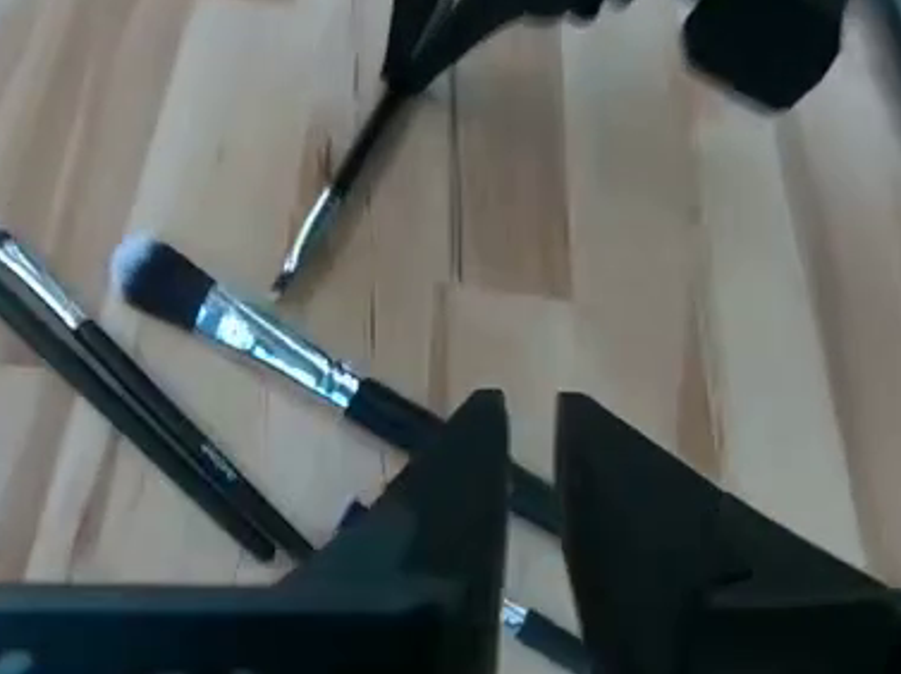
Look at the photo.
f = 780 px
> How far apart are the fingertips and the silver-ferruled brush @ (264, 347) (cm)? Just the number.
12.0
